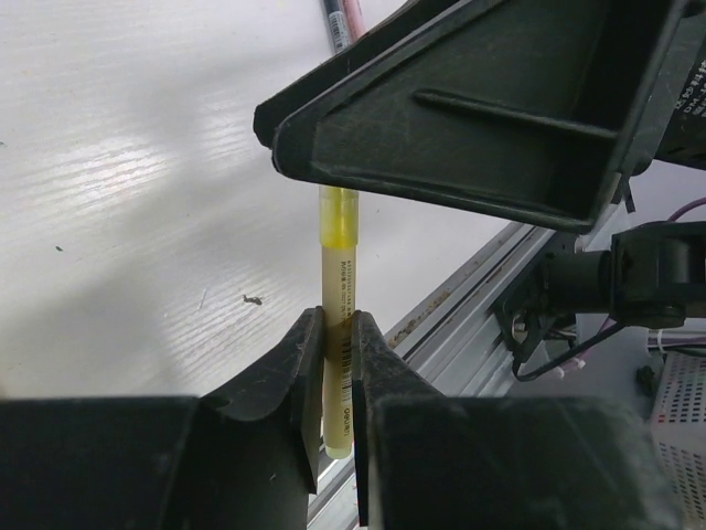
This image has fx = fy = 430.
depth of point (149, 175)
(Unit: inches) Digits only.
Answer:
8.0
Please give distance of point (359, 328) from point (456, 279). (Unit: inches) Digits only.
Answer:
10.0
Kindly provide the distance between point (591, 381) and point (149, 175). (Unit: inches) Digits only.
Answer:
21.1
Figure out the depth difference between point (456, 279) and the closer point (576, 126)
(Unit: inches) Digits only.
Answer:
10.2
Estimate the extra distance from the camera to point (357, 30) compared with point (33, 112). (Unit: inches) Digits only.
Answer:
4.7
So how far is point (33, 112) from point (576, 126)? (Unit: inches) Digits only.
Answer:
7.9
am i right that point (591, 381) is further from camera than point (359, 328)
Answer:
yes
